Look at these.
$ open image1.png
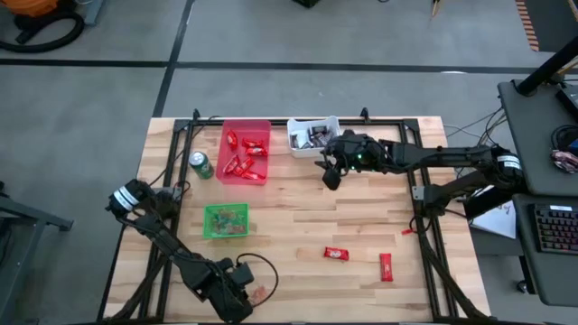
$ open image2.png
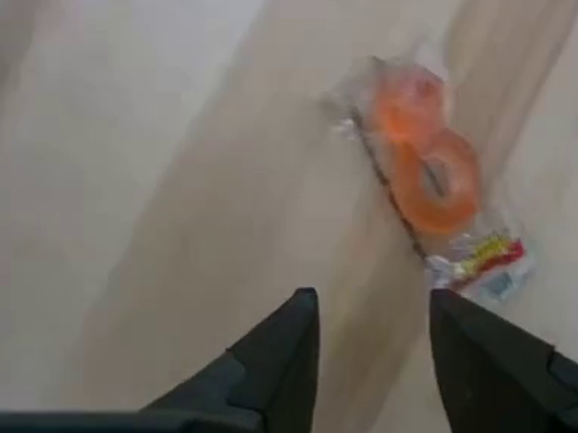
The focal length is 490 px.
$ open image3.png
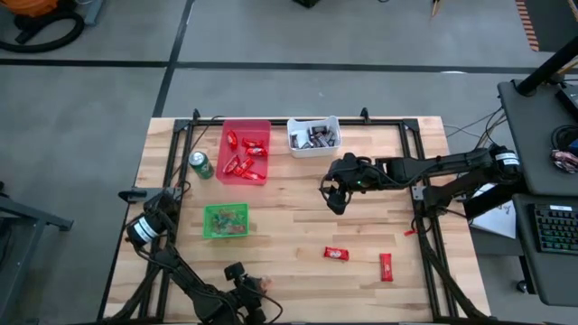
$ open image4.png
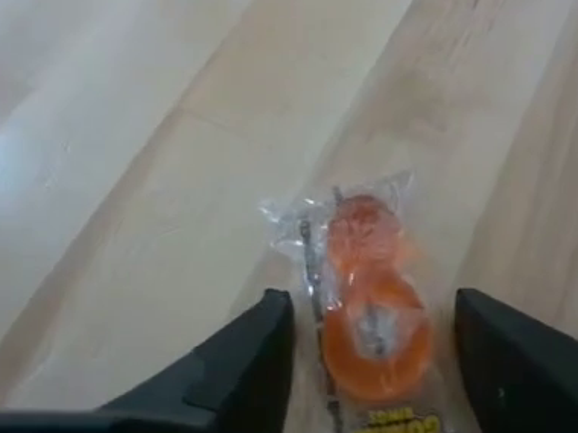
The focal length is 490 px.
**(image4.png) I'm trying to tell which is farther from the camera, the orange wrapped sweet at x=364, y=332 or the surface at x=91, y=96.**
the surface at x=91, y=96

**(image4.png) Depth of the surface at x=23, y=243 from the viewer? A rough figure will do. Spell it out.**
thirteen centimetres

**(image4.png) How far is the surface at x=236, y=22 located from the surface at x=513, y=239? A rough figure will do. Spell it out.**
ten centimetres

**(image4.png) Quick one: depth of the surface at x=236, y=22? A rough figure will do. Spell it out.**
fifteen centimetres

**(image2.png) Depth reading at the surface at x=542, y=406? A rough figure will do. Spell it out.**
six centimetres

